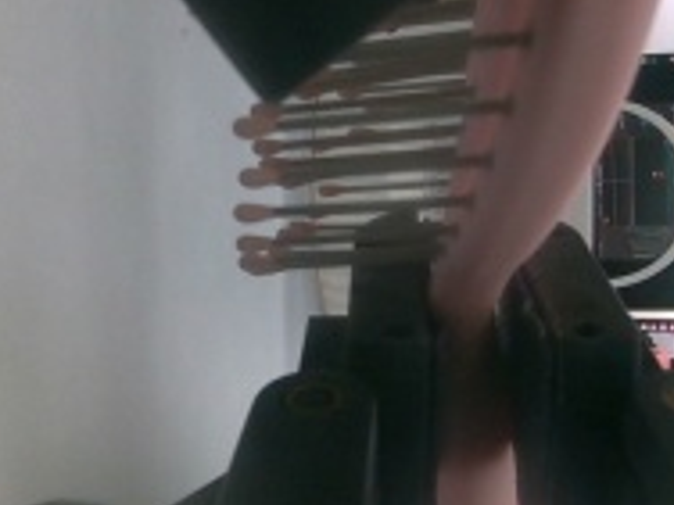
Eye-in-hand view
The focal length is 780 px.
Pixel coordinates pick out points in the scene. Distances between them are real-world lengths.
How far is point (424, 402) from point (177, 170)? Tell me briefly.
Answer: Around 13.1 cm, point to point.
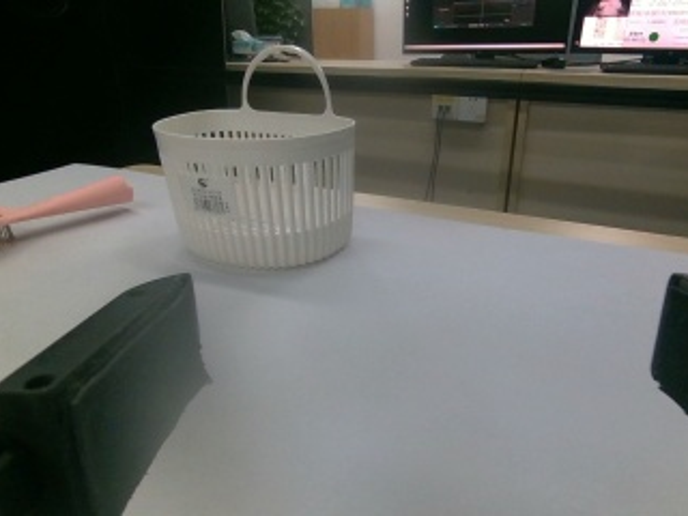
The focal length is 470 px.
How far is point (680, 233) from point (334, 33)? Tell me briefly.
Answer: Around 362.0 cm, point to point.
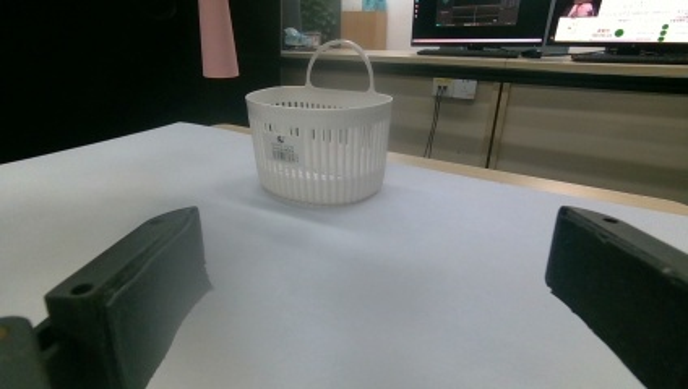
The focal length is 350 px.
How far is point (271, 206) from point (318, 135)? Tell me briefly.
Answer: Around 9.2 cm, point to point.
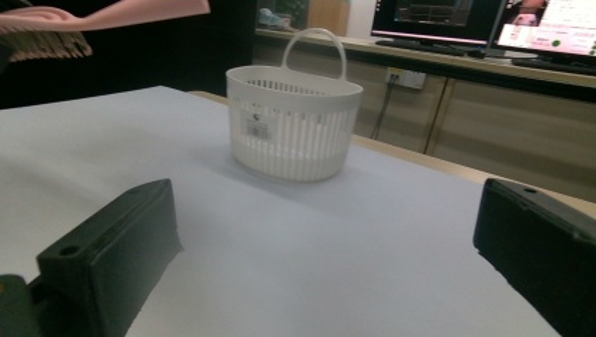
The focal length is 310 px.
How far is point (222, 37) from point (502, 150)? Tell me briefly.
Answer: Around 131.0 cm, point to point.
